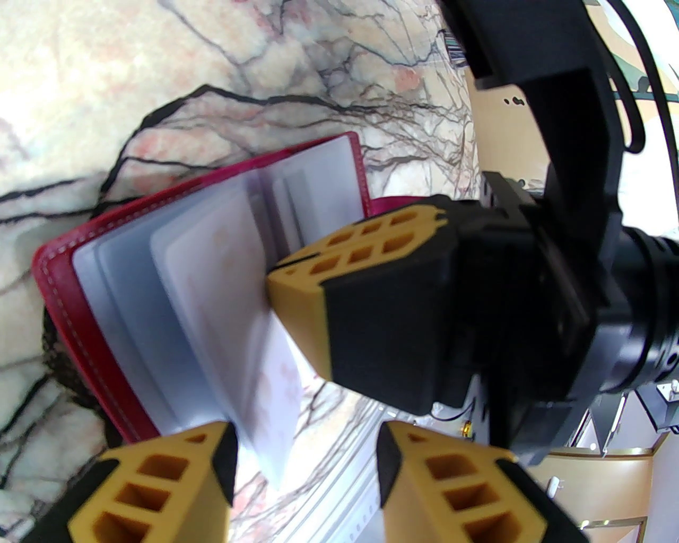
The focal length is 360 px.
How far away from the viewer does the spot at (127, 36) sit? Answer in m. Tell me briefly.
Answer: 0.078 m.
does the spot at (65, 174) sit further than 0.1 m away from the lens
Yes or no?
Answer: no
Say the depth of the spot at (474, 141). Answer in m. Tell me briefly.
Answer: Somewhere near 0.485 m.
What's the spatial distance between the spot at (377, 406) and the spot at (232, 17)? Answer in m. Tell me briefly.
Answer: roughly 0.249 m
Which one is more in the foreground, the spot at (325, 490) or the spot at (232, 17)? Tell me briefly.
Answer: Closer: the spot at (232, 17)
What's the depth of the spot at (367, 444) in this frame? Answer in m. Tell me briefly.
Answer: Maybe 0.230 m.
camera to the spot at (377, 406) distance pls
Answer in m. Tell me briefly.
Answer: It's 0.236 m away.
